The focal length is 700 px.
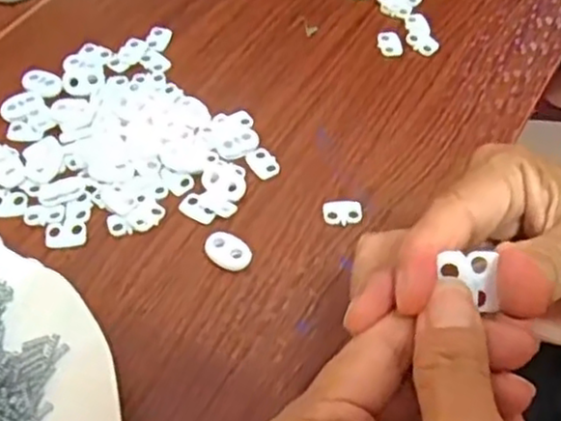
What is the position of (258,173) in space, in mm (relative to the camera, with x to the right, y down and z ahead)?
(-11, -19, 358)

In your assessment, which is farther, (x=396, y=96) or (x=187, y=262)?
(x=396, y=96)

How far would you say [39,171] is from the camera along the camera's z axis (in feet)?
1.158

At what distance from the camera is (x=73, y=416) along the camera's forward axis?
271 mm

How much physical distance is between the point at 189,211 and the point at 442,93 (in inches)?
6.34

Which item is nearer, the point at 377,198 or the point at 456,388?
the point at 456,388

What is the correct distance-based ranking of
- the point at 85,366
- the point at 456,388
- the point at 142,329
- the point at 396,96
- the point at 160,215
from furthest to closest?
1. the point at 396,96
2. the point at 160,215
3. the point at 142,329
4. the point at 85,366
5. the point at 456,388

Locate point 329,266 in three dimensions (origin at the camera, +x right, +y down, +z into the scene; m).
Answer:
(0.023, 0.026, 0.329)

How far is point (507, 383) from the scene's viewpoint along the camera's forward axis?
0.201 meters

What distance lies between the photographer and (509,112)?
390mm

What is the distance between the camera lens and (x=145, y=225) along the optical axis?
338 millimetres

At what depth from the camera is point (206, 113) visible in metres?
0.374

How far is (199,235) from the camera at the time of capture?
337 millimetres

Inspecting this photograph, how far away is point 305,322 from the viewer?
0.314 m

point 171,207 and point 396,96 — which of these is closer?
point 171,207

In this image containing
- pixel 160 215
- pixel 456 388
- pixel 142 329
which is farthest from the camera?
pixel 160 215

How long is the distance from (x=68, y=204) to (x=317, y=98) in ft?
0.475

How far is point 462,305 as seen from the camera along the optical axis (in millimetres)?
207

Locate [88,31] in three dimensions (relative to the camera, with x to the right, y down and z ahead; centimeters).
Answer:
(-11.3, -10.6, 41.8)

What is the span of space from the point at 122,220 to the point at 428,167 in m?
0.157

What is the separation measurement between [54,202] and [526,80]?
269 millimetres

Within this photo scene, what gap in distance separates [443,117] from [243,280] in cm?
14.9

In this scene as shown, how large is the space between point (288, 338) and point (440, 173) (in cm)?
12.1
